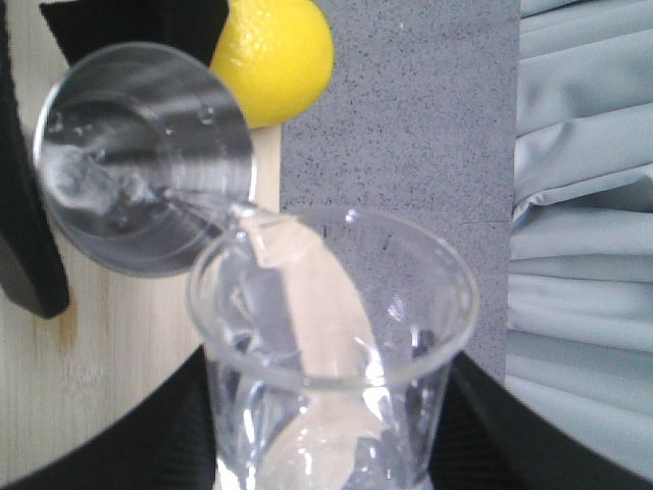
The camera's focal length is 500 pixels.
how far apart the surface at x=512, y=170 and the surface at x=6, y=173 49.8 cm.
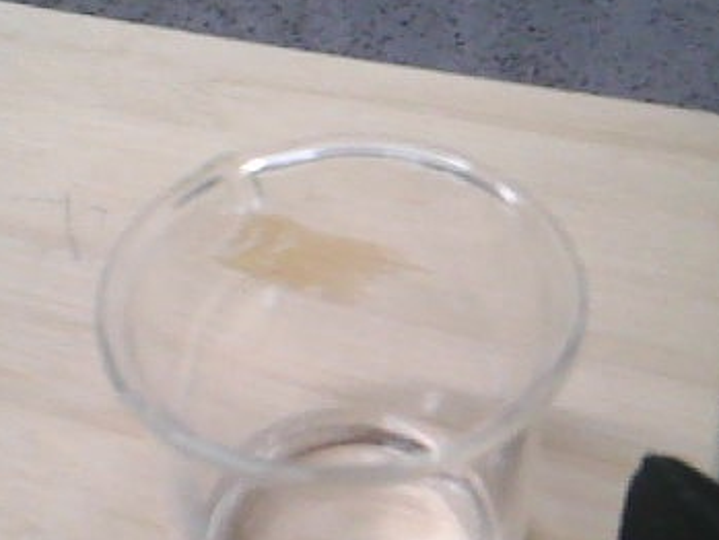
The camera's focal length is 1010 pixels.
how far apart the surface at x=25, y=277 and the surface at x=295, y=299 5.2 cm.
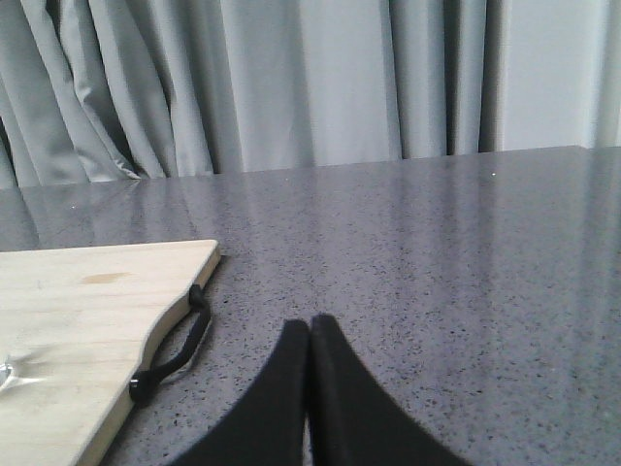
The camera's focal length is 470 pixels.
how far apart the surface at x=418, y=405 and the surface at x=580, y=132 61.0 cm.
